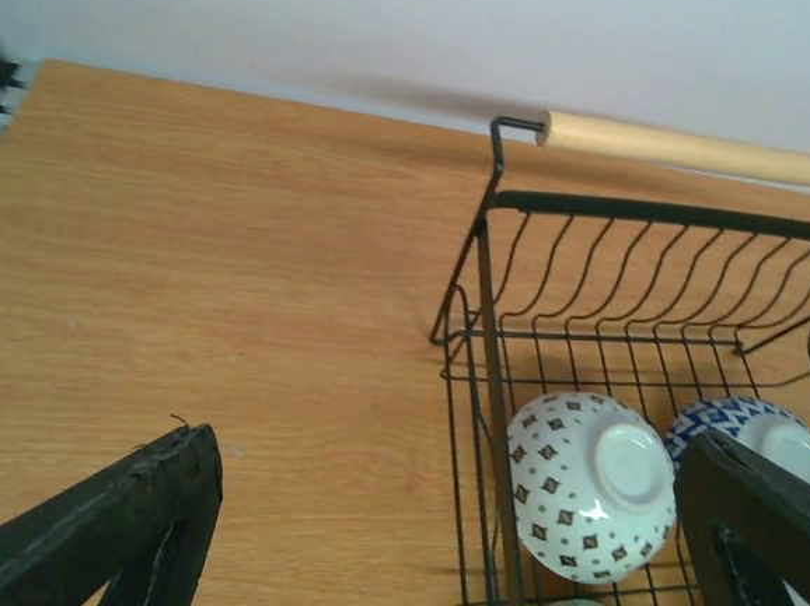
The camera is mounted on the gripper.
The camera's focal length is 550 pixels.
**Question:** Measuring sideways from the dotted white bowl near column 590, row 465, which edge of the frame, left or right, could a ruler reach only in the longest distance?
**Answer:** left

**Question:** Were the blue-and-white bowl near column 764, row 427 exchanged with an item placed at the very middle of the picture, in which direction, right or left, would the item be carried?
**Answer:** right

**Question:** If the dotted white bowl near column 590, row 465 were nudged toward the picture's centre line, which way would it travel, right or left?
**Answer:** left

